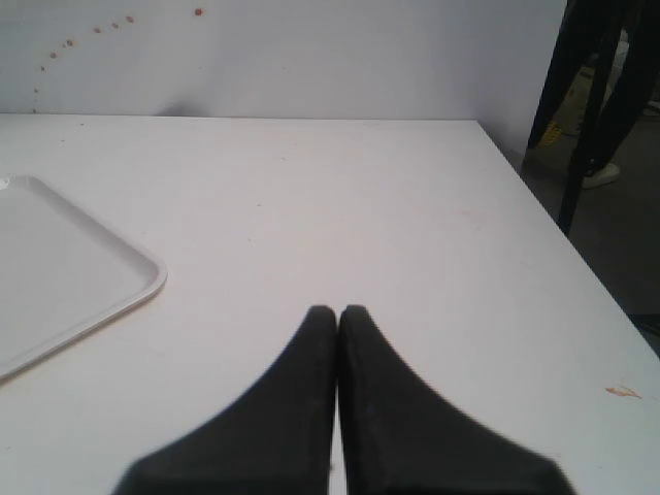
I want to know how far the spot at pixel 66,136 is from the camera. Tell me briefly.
In this image, the depth of the spot at pixel 66,136 is roughly 0.648 metres.
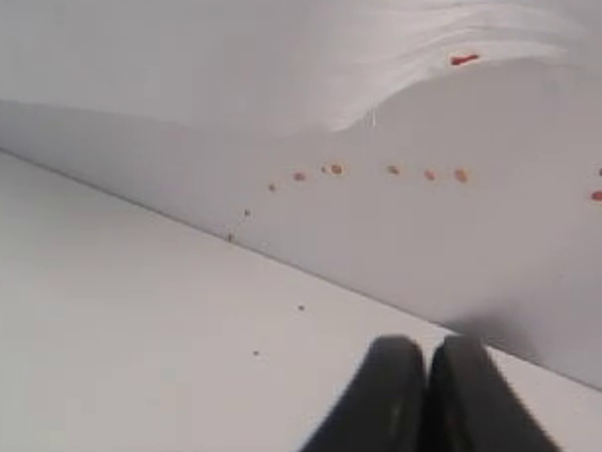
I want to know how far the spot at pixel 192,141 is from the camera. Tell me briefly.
In this image, the depth of the spot at pixel 192,141 is roughly 0.679 metres.
